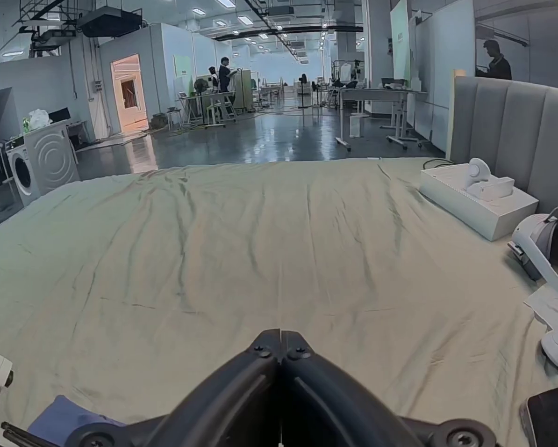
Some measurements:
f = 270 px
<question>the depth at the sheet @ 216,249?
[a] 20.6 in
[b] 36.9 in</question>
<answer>a</answer>
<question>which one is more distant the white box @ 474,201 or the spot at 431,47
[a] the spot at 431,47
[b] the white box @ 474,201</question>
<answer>a</answer>
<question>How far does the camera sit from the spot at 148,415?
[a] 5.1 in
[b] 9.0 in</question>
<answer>b</answer>
